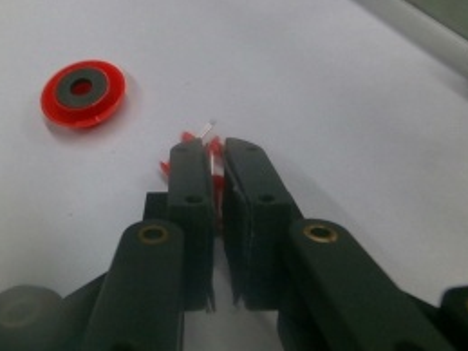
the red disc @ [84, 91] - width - 2.9 centimeters
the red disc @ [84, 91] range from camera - 13.4 centimeters
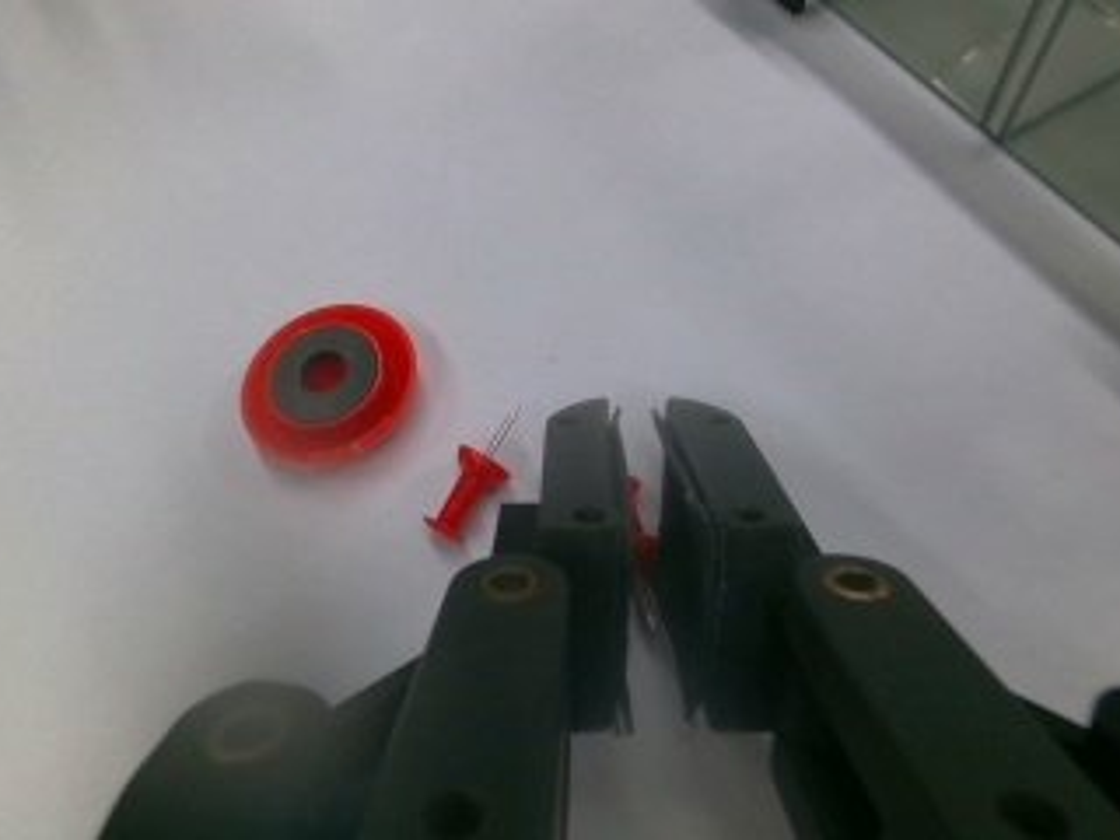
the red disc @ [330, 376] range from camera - 12.3 centimeters
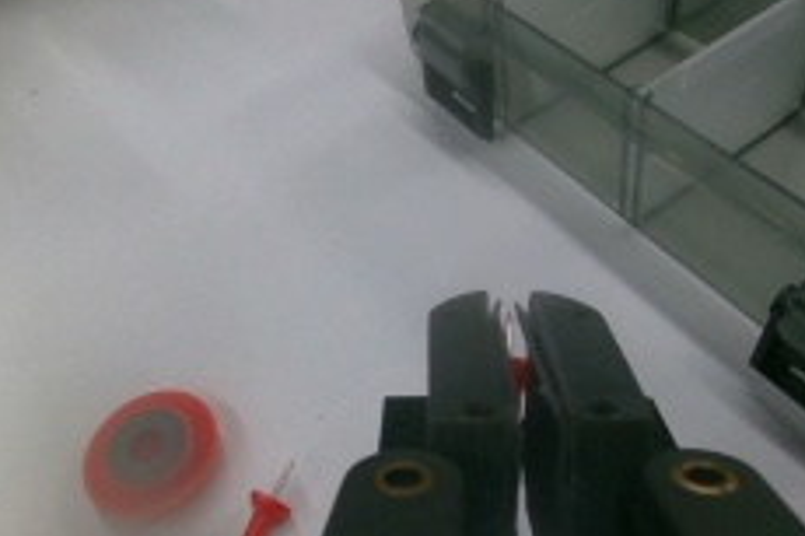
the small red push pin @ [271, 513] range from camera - 15.1 centimeters
